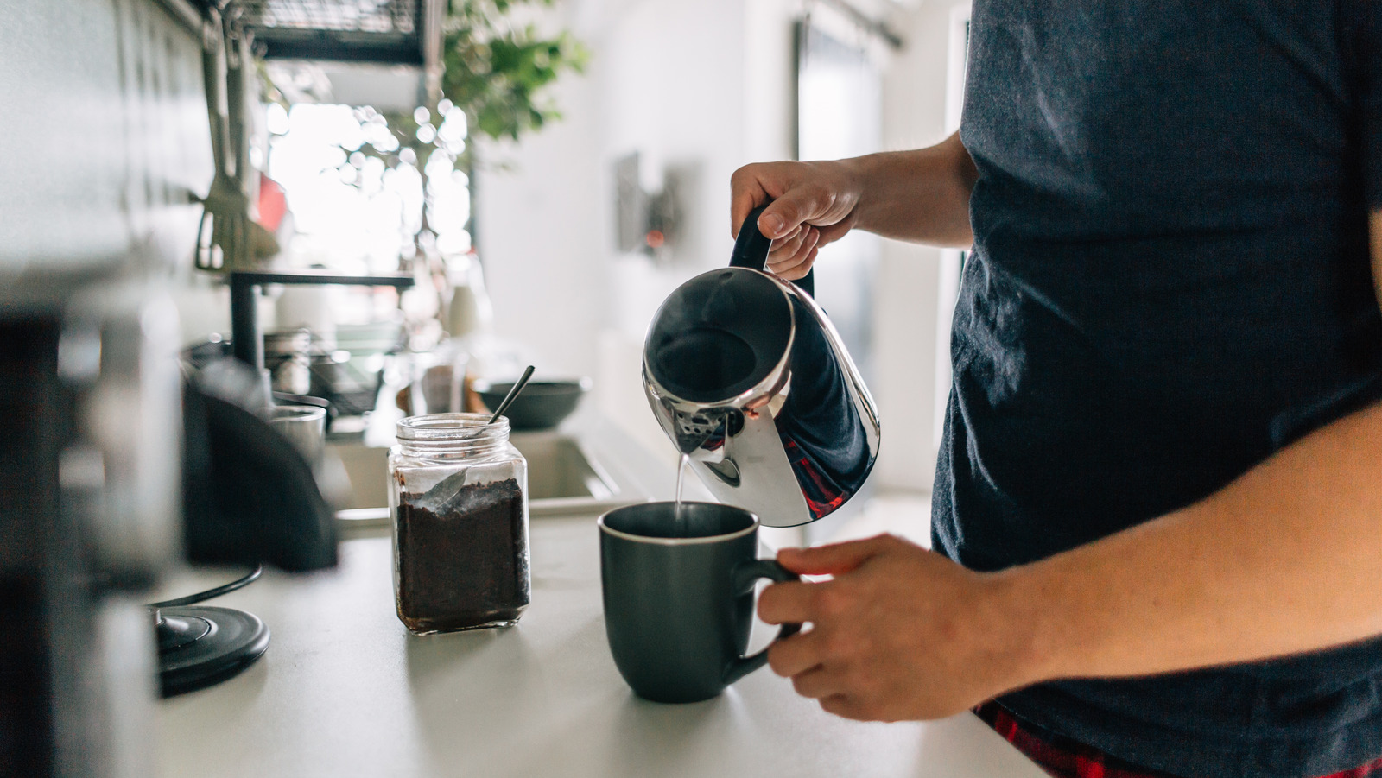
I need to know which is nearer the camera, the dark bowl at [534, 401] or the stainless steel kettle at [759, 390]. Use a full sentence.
Comparing how far the dark bowl at [534, 401] and the stainless steel kettle at [759, 390] are from the camera, the nearer is the stainless steel kettle.
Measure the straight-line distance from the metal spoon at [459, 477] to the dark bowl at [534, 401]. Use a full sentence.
In the real scene, the metal spoon at [459, 477] and the dark bowl at [534, 401] are separated by 64 cm, point to point.
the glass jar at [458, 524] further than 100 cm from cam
no
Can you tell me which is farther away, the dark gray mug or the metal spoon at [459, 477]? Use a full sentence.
Of the dark gray mug and the metal spoon at [459, 477], the one with the larger depth is the metal spoon.
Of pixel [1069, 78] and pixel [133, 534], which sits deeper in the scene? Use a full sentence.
Out of pixel [1069, 78] and pixel [133, 534], the one further from the camera is pixel [1069, 78].
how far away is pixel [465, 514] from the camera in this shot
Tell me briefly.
The range from the camera to pixel [465, 514] is 59 cm.
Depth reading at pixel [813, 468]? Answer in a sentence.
The distance between the camera and pixel [813, 468] comes out to 55 cm.
